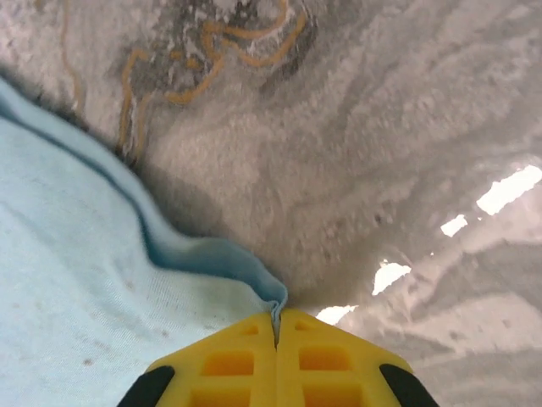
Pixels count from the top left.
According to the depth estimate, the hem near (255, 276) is 9.7 centimeters from the camera.
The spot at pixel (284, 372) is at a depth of 6.1 centimeters.
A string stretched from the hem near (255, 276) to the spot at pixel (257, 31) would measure 6.4 centimeters.
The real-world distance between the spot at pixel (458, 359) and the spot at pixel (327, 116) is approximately 8.0 centimeters.
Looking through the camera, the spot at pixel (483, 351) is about 9.3 centimeters away.
